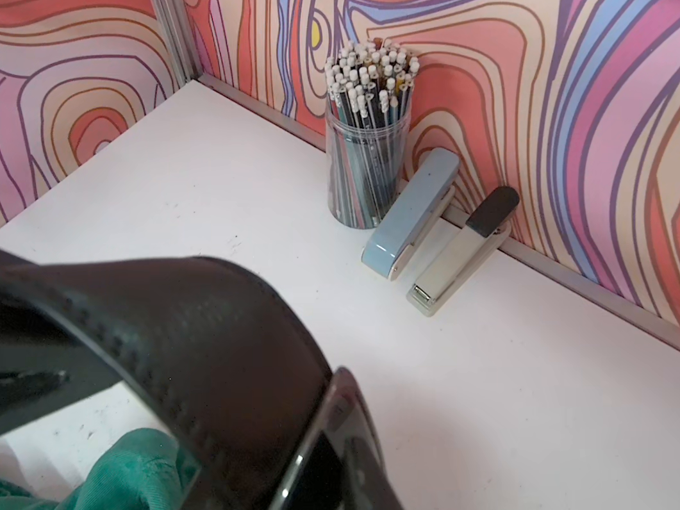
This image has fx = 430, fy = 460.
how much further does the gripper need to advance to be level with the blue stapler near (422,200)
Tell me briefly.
36.7cm in the pointing direction.
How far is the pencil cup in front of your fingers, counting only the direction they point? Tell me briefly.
35.3cm or so.
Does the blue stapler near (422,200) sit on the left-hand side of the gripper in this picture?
no
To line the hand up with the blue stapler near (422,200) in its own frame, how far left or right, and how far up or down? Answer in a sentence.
Go 13.8cm to the right and 10.7cm down.
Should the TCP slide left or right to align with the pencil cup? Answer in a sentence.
Pretty sure it's right.
